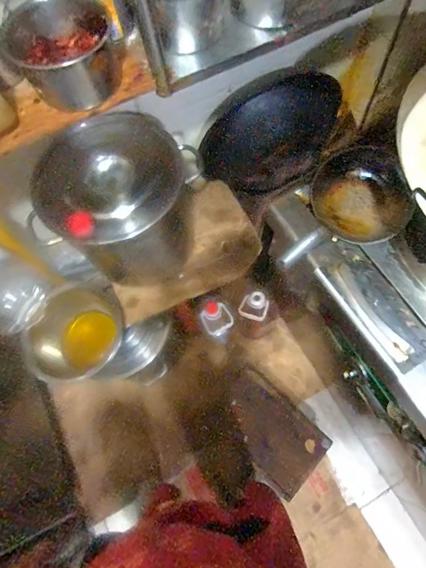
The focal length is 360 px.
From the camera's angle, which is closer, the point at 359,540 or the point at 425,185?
the point at 425,185

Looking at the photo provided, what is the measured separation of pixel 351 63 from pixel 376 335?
3.155 feet

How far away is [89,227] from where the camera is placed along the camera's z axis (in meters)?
0.892

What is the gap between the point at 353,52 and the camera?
1.120 meters

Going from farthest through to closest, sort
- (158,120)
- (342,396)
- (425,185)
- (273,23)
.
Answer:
(342,396)
(158,120)
(273,23)
(425,185)

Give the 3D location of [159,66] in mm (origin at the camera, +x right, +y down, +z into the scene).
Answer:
(-96, -393, 635)

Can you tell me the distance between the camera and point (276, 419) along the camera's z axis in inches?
50.33

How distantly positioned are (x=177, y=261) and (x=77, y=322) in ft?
1.266

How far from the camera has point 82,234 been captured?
2.877 ft

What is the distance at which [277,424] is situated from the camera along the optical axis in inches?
50.13

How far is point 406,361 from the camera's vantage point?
2.137 ft

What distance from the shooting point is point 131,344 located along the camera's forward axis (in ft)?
3.805

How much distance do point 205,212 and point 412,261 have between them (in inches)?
25.10

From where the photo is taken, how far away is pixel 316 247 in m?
0.758

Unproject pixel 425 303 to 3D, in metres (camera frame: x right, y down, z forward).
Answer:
(0.427, 0.039, 0.725)

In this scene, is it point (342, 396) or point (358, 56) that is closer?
point (358, 56)

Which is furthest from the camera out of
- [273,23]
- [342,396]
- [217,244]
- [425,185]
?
[342,396]

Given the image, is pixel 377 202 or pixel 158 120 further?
pixel 158 120

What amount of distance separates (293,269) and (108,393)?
0.826 metres

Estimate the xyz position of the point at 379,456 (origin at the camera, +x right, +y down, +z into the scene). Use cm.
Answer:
(57.3, 59.3, 128.4)

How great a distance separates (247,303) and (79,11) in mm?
873

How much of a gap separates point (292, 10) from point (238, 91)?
0.366 metres

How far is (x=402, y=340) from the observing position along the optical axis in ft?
2.145
